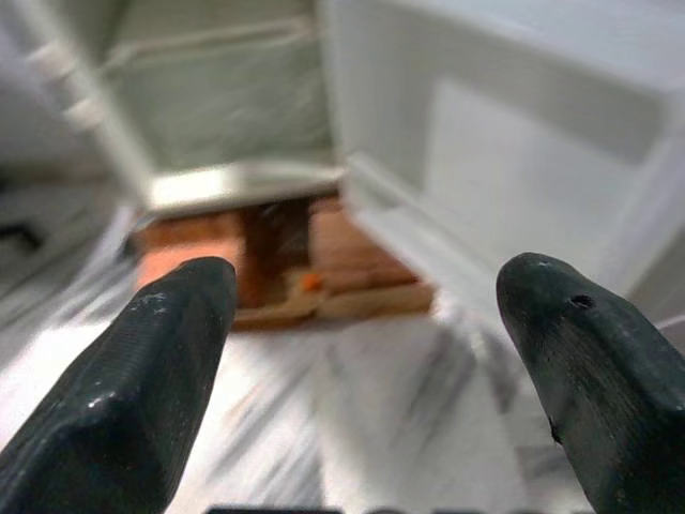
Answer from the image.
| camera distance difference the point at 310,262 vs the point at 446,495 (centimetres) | 28.1 |
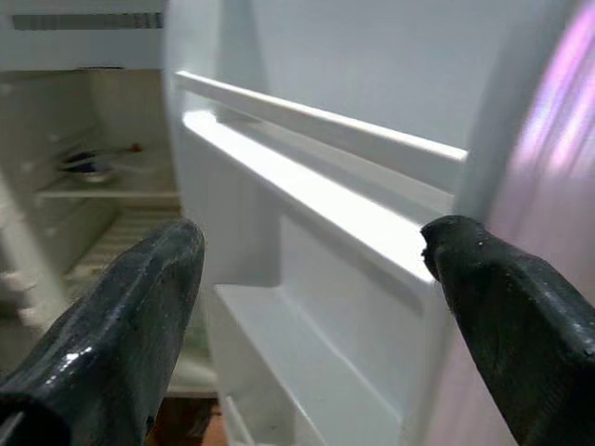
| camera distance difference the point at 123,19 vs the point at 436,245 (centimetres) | 41.2 |
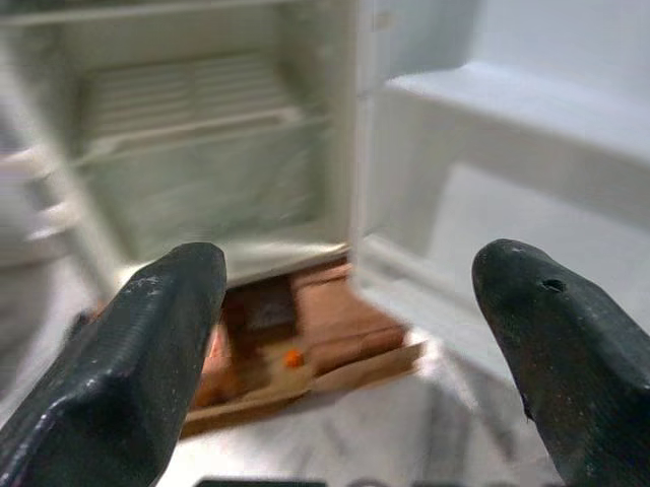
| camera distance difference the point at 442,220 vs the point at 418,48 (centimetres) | 12.2 |
